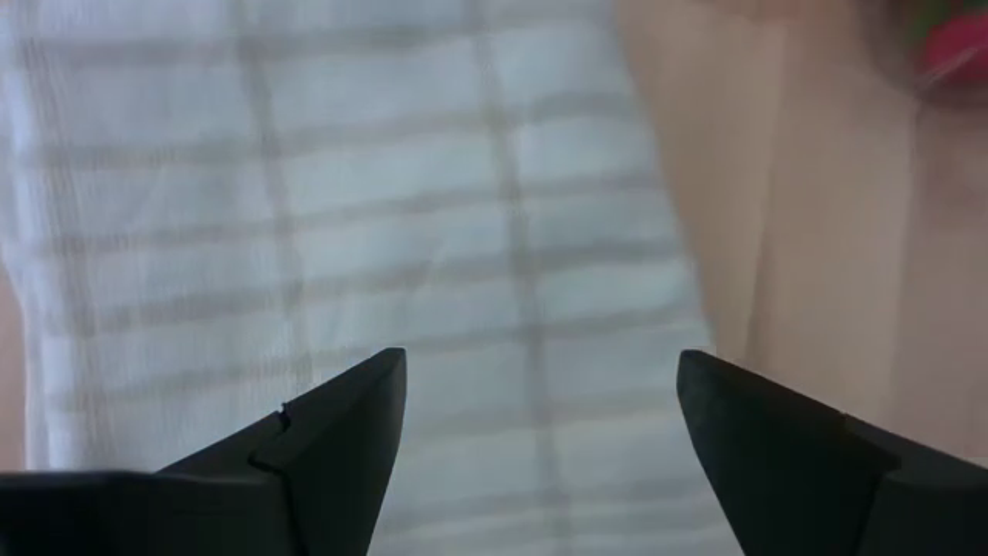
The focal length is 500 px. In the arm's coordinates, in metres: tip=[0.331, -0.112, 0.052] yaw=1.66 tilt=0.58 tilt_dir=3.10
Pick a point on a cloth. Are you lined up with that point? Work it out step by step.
Cloth: pixel (324, 179)
Spot straight below the gripper: (529, 375)
Error right in the image ≈ -0.055 m
Error up in the image ≈ 0.051 m
Image right, in the arm's axes = (cos(yaw), sin(yaw)) = (cos(1.66), sin(1.66)) = (-0.089, 0.996)
Image up, in the arm's axes = (-sin(yaw), cos(yaw)) = (-0.996, -0.089)
Move = error right × image right + error up × image up = -0.055 × (-0.089, 0.996) + 0.051 × (-0.996, -0.089) = (-0.046, -0.059) m
Goal = tip + move = (0.331, -0.112) + (-0.046, -0.059) = (0.285, -0.171) m
Length of the move = √((-0.046)² + (-0.059)²) = 0.075 m
Lined up (within 0.02 m)? 0.075 ≥ 0.02, so no
